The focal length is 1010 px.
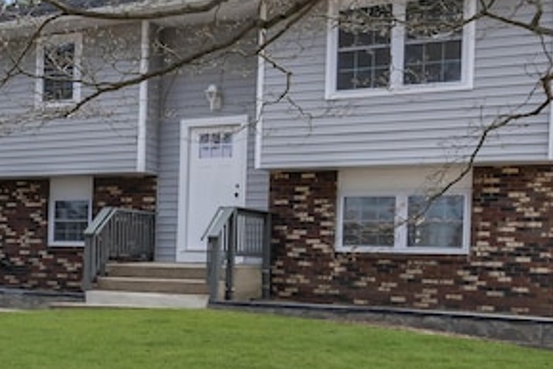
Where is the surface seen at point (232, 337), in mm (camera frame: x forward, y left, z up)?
(9731, 421, -1444)

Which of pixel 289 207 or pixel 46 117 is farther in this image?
pixel 289 207

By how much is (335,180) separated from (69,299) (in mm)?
4050

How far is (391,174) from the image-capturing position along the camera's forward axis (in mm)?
13102

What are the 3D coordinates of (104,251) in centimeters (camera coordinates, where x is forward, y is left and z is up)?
(1429, 243, -94)

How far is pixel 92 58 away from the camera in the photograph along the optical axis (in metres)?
13.3

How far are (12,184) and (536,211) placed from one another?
879cm

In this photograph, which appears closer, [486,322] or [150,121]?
[486,322]

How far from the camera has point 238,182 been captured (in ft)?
47.2

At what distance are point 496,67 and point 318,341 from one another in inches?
168

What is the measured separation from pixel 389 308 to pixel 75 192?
603cm

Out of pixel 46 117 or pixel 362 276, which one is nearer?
pixel 46 117

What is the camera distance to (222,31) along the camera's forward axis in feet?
45.7

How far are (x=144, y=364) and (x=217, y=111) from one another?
22.0 ft

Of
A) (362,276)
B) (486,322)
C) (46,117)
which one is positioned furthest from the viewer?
(362,276)

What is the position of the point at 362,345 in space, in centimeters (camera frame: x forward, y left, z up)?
(947, -79, -147)

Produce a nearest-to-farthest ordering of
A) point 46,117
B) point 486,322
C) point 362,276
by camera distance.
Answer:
1. point 46,117
2. point 486,322
3. point 362,276

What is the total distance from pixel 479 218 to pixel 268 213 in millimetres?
2971

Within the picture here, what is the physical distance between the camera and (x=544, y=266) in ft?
39.1

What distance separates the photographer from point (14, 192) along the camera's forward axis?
16.7 metres

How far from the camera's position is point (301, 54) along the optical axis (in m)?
13.2

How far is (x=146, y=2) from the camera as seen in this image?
6627mm

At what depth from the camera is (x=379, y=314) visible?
38.3 ft
